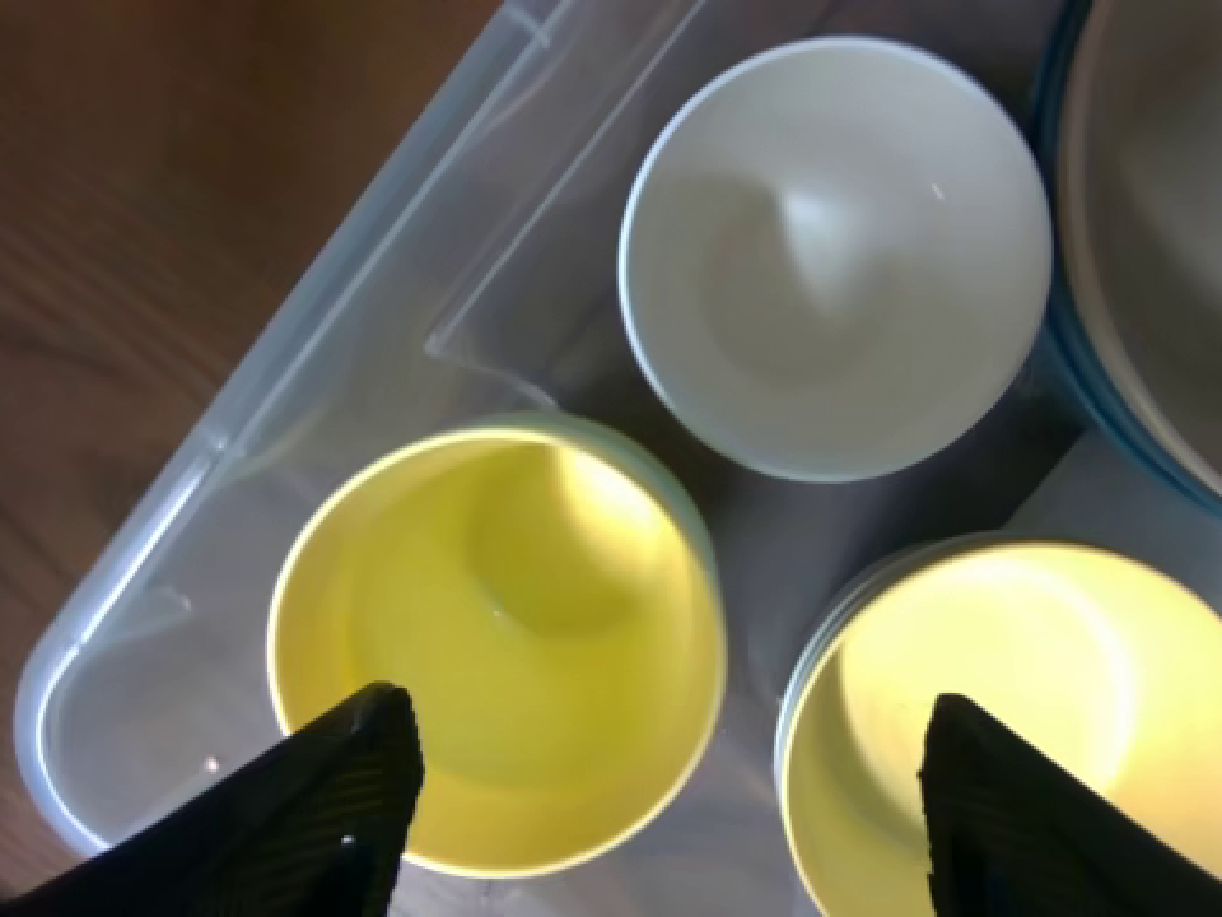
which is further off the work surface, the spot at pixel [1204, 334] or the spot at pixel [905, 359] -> spot at pixel [905, 359]
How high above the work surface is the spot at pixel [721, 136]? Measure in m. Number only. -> 0.112
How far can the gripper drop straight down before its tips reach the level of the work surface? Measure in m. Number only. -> 0.172
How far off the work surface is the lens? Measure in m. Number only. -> 0.262
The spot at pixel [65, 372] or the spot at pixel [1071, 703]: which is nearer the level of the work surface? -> spot at pixel [65, 372]
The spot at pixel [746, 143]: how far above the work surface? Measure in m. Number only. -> 0.110
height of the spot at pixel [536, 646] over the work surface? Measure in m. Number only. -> 0.052
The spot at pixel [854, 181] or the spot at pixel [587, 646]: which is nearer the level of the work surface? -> spot at pixel [587, 646]
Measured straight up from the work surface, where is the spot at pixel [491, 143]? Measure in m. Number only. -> 0.000
